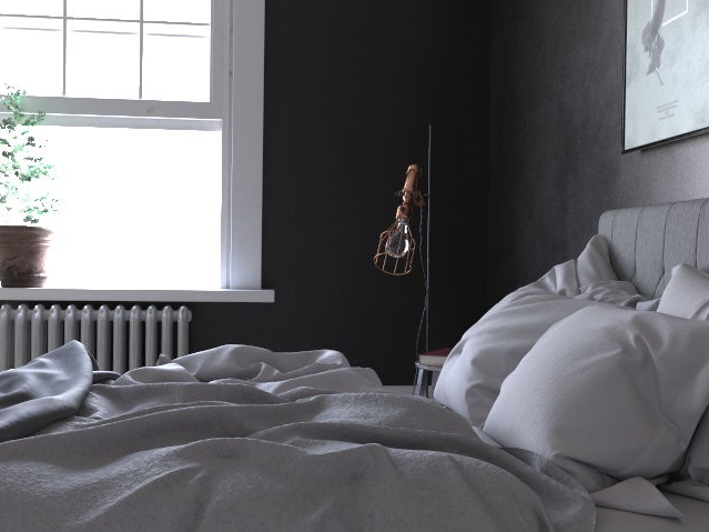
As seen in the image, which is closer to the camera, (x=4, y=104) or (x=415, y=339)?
(x=4, y=104)

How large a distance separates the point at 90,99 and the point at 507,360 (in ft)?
11.8

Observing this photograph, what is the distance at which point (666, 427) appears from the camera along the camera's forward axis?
216 cm

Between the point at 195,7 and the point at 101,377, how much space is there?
3.21 meters

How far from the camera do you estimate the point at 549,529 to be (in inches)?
74.9

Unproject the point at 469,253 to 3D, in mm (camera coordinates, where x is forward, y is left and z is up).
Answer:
(6052, -713, 75)

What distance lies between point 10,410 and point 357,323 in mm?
3776

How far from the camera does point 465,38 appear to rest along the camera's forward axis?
6.04 metres

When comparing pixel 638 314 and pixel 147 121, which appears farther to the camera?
pixel 147 121

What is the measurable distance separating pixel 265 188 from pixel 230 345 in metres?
2.82

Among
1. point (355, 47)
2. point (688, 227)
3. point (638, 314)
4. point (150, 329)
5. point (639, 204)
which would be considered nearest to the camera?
point (638, 314)

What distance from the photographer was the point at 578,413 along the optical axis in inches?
86.2

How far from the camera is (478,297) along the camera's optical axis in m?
6.06

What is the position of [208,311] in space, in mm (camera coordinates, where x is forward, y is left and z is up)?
(5887, 870, -271)

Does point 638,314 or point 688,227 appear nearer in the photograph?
point 638,314

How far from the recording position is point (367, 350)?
5.99m

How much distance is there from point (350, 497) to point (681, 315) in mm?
1025

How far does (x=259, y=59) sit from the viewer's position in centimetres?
577

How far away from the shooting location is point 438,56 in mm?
6019

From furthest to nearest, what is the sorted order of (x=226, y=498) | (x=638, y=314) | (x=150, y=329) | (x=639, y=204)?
1. (x=150, y=329)
2. (x=639, y=204)
3. (x=638, y=314)
4. (x=226, y=498)

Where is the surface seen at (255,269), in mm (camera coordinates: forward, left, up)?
(5776, 576, -20)

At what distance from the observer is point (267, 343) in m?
5.93

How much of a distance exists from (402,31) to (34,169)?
7.59ft
